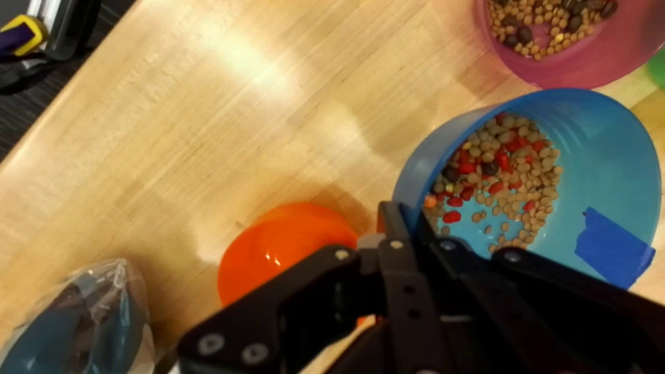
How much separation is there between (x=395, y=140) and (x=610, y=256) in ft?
0.506

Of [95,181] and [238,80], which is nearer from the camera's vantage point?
[238,80]

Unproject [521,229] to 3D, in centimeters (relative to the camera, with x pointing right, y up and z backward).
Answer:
(10.2, -2.3, -20.8)

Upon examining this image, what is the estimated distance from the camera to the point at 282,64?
0.875 ft

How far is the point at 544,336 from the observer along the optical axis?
78mm

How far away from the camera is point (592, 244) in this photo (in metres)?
0.187

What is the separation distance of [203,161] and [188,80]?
61 millimetres

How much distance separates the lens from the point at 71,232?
315mm

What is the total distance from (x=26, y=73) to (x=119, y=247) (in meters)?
0.318

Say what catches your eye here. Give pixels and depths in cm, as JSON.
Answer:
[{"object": "blue bowl", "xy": [604, 150], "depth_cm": 17.3}]

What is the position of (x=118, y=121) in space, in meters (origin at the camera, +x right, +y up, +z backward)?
(-0.158, 0.048, -0.281)

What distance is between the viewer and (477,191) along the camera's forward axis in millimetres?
200

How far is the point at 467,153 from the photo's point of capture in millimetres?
192

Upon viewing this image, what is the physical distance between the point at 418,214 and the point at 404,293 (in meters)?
0.058

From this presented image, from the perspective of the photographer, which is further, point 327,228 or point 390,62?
point 327,228

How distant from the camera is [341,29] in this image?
0.848ft

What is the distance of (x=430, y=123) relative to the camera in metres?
0.286
